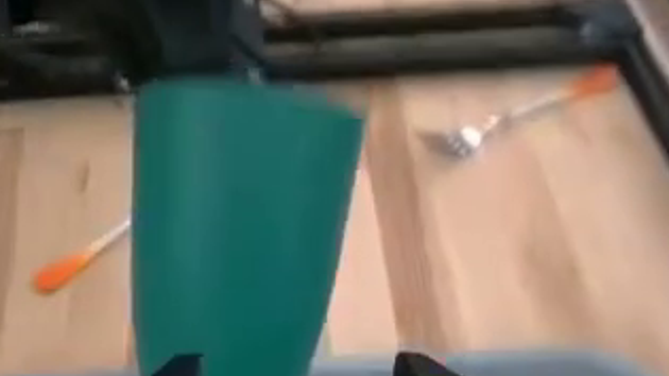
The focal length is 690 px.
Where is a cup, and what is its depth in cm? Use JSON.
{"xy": [247, 147], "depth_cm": 19.2}
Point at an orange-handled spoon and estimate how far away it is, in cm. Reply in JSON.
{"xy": [62, 270], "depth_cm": 48.7}
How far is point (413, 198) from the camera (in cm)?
50.3
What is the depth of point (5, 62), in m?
0.571
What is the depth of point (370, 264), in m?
0.470
